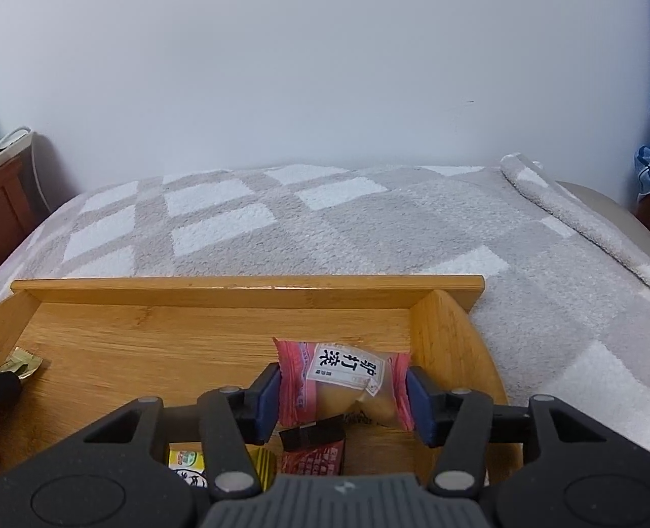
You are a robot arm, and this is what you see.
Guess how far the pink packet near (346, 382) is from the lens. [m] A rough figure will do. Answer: approximately 0.14 m
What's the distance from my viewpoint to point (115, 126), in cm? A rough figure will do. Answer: approximately 49 cm
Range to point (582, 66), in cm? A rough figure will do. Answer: approximately 34 cm
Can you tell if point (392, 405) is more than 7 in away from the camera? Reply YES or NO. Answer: NO
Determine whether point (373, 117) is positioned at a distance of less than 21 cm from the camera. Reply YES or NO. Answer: NO
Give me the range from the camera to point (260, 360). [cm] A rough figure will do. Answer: approximately 19 cm
